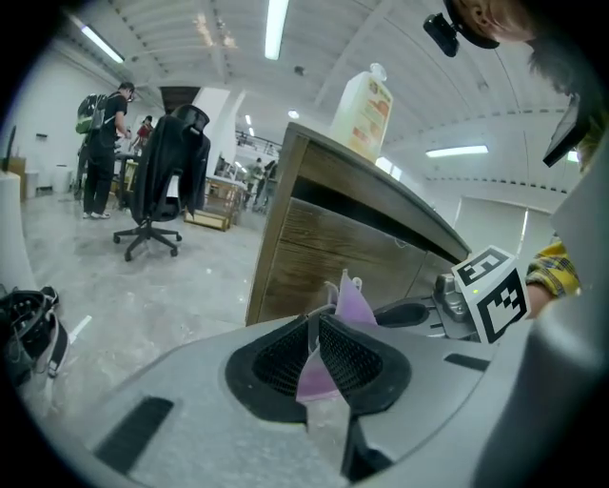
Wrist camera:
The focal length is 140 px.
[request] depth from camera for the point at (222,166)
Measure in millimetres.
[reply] ~2814 millimetres
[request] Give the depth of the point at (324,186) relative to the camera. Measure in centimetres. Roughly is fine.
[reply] ~20 centimetres
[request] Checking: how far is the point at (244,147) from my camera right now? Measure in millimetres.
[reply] ~3583 millimetres
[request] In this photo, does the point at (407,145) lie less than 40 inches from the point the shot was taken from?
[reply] nope
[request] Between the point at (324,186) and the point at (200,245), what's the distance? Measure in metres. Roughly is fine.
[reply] ~1.63 metres
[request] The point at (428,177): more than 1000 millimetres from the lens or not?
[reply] yep
